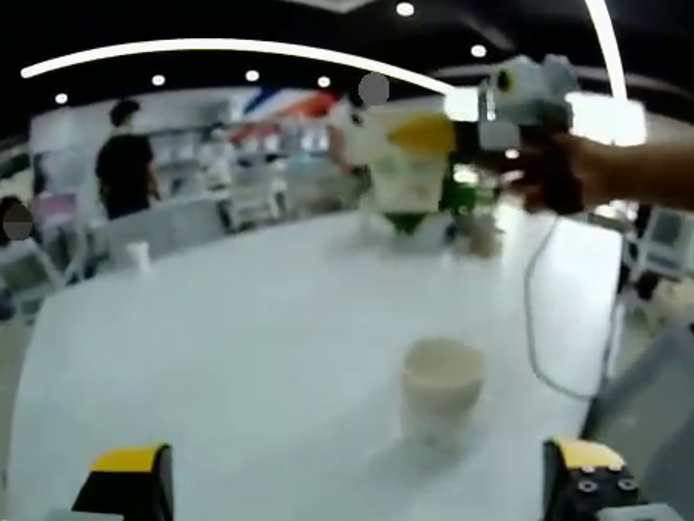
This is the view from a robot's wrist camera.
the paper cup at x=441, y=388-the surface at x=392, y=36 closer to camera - The paper cup at x=441, y=388.
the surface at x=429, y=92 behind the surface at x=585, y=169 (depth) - 6.21 m.
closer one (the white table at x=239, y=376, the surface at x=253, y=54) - The white table at x=239, y=376.
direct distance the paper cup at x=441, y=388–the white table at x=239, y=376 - 0.31 m.
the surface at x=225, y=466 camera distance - 0.29 m.
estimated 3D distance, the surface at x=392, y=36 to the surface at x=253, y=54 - 2.71 m.
